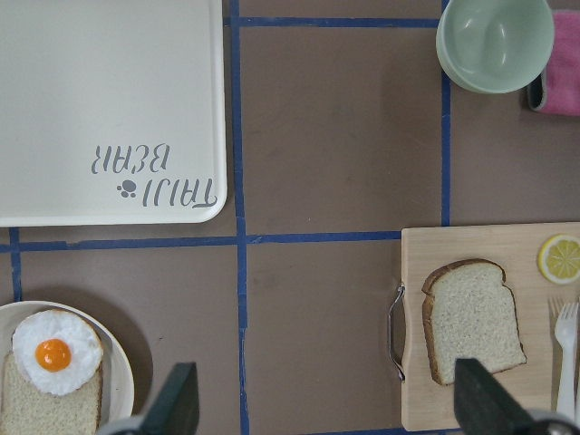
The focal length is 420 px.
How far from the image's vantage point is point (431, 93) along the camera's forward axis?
1.565 ft

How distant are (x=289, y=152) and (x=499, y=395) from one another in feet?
1.241

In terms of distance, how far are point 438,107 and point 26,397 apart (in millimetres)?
563

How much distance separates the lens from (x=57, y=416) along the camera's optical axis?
18.19 inches

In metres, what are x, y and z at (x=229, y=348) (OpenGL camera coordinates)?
(-0.071, -0.150, -0.484)

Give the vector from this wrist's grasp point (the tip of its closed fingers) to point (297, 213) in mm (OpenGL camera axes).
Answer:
(-5, 62, -317)

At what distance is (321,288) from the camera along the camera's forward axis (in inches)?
19.12

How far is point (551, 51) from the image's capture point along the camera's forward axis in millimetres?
424

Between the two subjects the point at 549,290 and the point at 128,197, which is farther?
the point at 549,290

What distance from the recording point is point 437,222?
0.490m

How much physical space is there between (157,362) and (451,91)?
455mm

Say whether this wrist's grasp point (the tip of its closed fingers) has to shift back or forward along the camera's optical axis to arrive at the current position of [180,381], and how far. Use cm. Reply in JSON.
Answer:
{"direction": "back", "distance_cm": 3.1}

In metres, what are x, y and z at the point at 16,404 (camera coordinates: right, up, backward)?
(-0.309, -0.210, -0.469)

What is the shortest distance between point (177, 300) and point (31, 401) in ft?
0.638

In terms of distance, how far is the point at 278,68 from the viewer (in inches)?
18.21

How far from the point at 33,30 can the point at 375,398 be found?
55.6cm

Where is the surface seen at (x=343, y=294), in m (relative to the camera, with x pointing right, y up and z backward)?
(0.059, -0.090, -0.488)

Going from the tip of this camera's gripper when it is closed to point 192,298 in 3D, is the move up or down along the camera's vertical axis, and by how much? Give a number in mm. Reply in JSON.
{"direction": "down", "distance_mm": 34}

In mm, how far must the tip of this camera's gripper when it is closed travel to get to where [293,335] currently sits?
337

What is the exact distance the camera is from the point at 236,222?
473 mm

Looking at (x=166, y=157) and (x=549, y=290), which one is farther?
(x=549, y=290)

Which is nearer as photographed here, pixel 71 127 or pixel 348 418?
pixel 71 127

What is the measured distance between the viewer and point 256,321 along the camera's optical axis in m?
0.483

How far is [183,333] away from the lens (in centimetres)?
47.9

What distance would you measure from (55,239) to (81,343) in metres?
0.115
